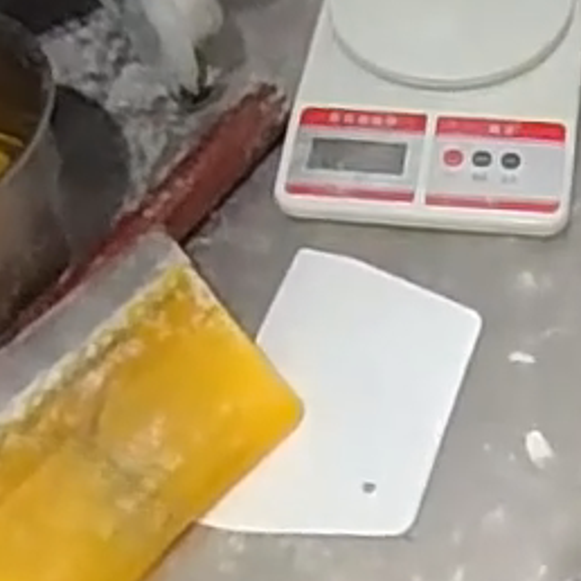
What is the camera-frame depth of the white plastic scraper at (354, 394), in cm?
59.0
